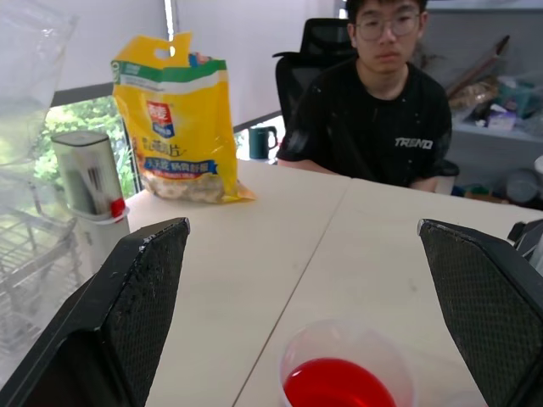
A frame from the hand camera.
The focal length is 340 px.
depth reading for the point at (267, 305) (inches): 15.9
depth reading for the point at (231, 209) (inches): 23.9
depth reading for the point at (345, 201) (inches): 26.0
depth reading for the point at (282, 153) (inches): 39.9
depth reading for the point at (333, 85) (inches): 35.7
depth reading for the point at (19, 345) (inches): 9.8
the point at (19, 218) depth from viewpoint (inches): 9.5
